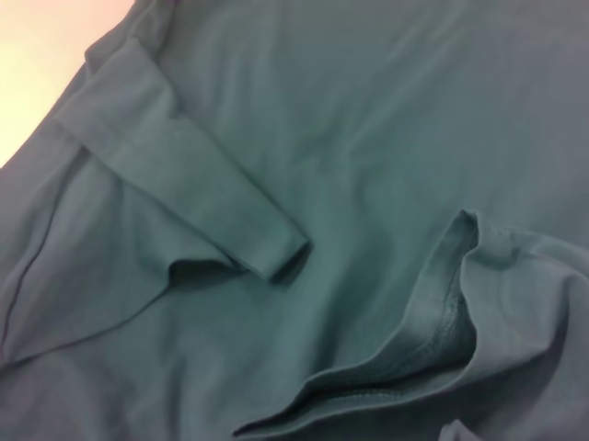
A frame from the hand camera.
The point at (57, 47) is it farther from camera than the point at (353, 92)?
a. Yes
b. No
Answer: a
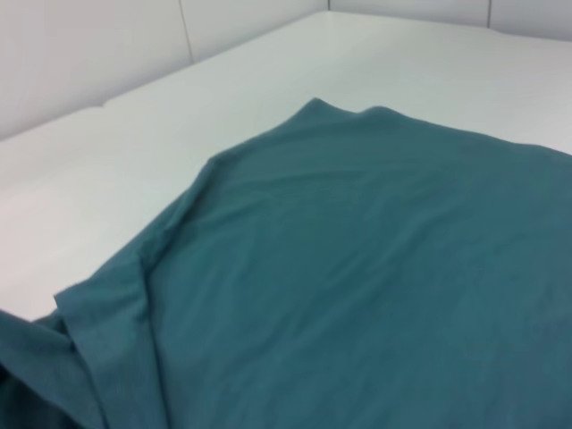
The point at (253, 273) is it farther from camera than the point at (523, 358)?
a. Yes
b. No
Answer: a
